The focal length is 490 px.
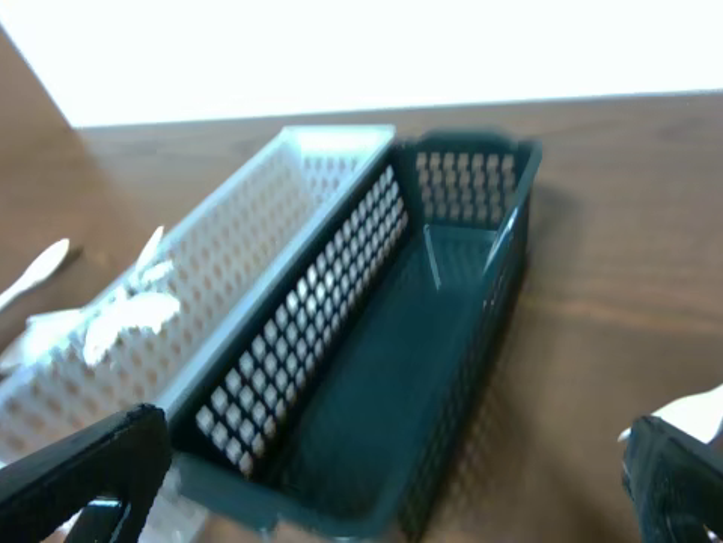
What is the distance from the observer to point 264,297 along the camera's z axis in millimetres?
292

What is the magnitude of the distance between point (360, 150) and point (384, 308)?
0.472 feet

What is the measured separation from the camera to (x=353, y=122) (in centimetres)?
65.3

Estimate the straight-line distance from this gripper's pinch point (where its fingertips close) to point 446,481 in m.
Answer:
0.195

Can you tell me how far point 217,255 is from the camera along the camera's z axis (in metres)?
0.410

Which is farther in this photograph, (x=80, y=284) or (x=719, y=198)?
(x=80, y=284)

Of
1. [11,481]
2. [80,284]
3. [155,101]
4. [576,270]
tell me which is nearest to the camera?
[11,481]

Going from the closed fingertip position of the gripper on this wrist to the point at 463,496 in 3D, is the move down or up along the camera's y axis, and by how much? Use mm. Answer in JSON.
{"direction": "down", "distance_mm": 86}

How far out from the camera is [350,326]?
364 mm

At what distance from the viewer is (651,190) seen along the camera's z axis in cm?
39.5

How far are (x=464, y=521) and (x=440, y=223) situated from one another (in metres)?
0.242

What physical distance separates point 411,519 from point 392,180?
0.259 m

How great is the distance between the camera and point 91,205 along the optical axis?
2.215 feet

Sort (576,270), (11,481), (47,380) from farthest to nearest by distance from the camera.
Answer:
(576,270) → (47,380) → (11,481)

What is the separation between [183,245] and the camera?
38.1cm

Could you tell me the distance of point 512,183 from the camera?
362 millimetres

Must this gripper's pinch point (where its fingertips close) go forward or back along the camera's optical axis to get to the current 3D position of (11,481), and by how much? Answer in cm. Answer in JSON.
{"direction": "back", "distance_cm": 2.8}

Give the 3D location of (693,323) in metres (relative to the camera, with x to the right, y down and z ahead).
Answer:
(0.210, 0.033, 0.293)

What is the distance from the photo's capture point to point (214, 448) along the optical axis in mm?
262

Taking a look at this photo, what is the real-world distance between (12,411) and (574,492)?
315 mm

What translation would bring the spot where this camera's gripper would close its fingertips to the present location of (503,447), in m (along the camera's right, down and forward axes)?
(0.075, 0.065, 0.178)

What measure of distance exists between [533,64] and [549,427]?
43.9 centimetres

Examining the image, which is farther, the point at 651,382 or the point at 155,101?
the point at 155,101

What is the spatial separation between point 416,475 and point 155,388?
9.57 inches

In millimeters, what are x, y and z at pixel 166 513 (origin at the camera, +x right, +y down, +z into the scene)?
(-107, 133, 275)

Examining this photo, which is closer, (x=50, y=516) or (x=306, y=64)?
(x=50, y=516)

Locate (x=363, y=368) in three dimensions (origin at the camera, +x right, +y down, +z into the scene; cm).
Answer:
(0.2, 6.7, 33.9)
